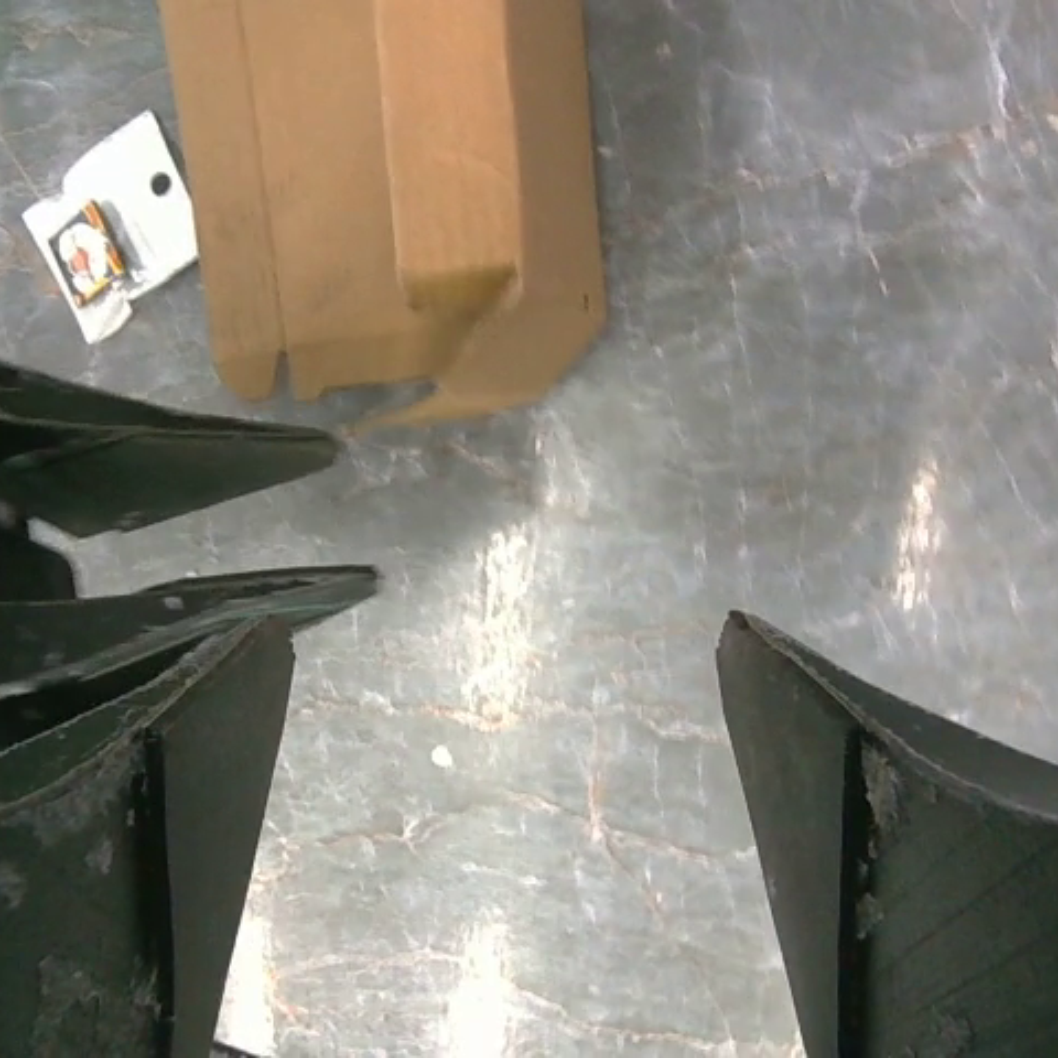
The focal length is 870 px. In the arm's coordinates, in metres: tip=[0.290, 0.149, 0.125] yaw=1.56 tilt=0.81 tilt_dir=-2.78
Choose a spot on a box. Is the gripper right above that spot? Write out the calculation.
Box: at (389, 153)
Where the gripper would land: (638, 539)
Offset right in the picture: about -0.029 m
Offset up in the picture: about 0.088 m
Picture right, in the arm's axes = (cos(yaw), sin(yaw)) = (cos(1.56), sin(1.56)) = (0.011, 1.000)
Picture up, in the arm's axes = (-sin(yaw), cos(yaw)) = (-1.000, 0.011)
Move = offset right * picture right + offset up * picture up = -0.029 * (0.011, 1.000) + 0.088 * (-1.000, 0.011) = (-0.088, -0.028) m
Target = tip + move = (0.290, 0.149) + (-0.088, -0.028) = (0.202, 0.121) m
Distance to move = sqrt((-0.088)^2 + (-0.028)^2) = 0.092 m
Lined up (within 0.02 m)? 0.092 >= 0.02, so no
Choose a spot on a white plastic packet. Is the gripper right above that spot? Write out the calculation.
White plastic packet: at (113, 236)
Where the gripper would land: (638, 539)
Offset right in the picture: about -0.178 m
Offset up in the picture: about 0.098 m
Picture right, in the arm's axes = (cos(yaw), sin(yaw)) = (cos(1.56), sin(1.56)) = (0.011, 1.000)
Picture up, in the arm's axes = (-sin(yaw), cos(yaw)) = (-1.000, 0.011)
Move = offset right * picture right + offset up * picture up = -0.178 * (0.011, 1.000) + 0.098 * (-1.000, 0.011) = (-0.100, -0.177) m
Target = tip + move = (0.290, 0.149) + (-0.100, -0.177) = (0.190, -0.028) m
Distance to move = sqrt((-0.100)^2 + (-0.177)^2) = 0.203 m
Lined up (within 0.02 m)? 0.203 >= 0.02, so no
